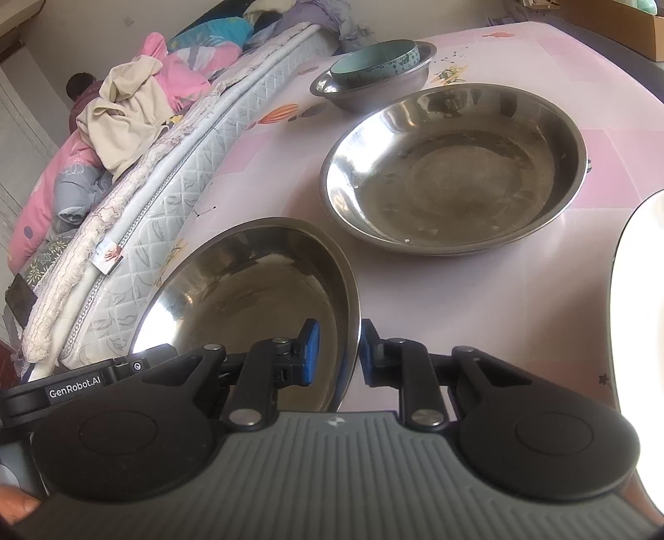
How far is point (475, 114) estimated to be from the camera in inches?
9.27

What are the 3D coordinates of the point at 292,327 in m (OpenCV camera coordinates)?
(-0.025, 0.043, 0.177)

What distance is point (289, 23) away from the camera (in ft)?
4.040

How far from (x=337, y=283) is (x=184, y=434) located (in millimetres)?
121

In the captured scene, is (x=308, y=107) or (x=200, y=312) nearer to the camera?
(x=200, y=312)

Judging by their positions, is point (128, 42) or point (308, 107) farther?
point (128, 42)

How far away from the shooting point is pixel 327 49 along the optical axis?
4.564 feet

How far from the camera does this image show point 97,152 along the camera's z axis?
2.385 feet

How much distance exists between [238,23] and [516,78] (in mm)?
1634

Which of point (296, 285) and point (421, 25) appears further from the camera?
point (421, 25)

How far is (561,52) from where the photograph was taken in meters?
0.286

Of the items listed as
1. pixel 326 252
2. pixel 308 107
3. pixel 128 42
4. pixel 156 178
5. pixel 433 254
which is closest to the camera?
pixel 433 254

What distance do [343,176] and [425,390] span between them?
0.199 m

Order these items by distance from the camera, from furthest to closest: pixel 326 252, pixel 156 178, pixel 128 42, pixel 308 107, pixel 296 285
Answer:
pixel 128 42 > pixel 156 178 > pixel 308 107 > pixel 296 285 > pixel 326 252

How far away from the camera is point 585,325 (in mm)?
119

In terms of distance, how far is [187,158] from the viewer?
67.4 centimetres

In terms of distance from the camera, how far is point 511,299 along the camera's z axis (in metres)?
0.149

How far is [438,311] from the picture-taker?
0.165 m

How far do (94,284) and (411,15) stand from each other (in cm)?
192.3

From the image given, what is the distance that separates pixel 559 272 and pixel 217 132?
33.02 inches

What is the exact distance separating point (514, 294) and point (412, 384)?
0.372ft

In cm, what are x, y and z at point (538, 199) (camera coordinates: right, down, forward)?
(13.5, -3.6, 17.3)

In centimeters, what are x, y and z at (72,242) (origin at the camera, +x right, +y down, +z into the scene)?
(-49.5, -2.2, 42.7)
